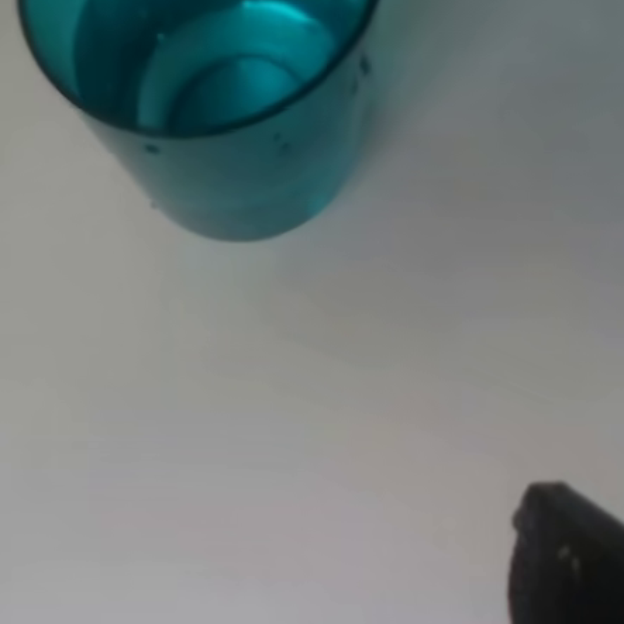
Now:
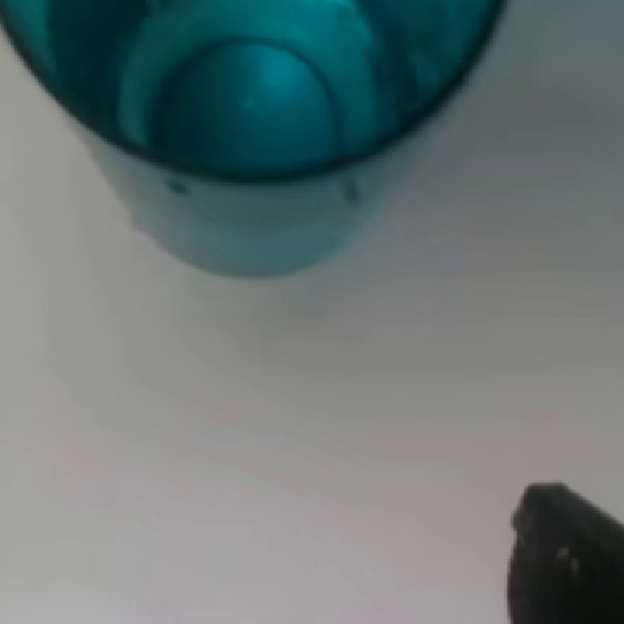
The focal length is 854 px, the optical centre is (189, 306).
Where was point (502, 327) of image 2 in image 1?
[473, 257]
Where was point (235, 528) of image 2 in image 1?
[258, 449]
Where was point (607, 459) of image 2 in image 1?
[577, 361]
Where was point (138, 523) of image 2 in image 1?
[177, 452]
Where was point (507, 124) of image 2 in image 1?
[461, 86]
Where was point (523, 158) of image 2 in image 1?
[478, 112]
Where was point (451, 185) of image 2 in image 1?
[418, 143]
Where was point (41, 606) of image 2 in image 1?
[104, 527]
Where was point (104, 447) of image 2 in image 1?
[145, 392]
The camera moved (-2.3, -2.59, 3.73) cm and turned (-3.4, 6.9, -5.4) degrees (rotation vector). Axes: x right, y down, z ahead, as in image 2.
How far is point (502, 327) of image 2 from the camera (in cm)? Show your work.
Same point in image 1: (473, 257)
Lens distortion: small
Corrected for the turn = (473, 257) rotated by (3.4, -6.9, 5.4) degrees = (369, 230)
Shift in x = 369 - 502 = -133 px
Pixels from centre = 369 - 189 = 180 px
Depth = (focal length * move right - pixels from centre * move ahead) / shift = (854 * (-2.3) - 180 * 3.73) / (-133) = (-1964.2 - 671.4) / (-133) = -2635.6 / (-133) = 19.8 cm
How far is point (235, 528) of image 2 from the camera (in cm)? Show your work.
Same point in image 1: (258, 449)
Lens distortion: small
Corrected for the turn = (258, 449) rotated by (3.4, -6.9, 5.4) degrees = (144, 398)
Shift in y = 398 - 528 = -130 px
Pixels from centre = 398 - 306 = 92 px
Depth = (focal length * move down - pixels from centre * move ahead) / shift = (854 * (-2.59) - 92 * 3.73) / (-130) = (-2211.86 - 343.16) / (-130) = -2555.02 / (-130) = 19.7 cm
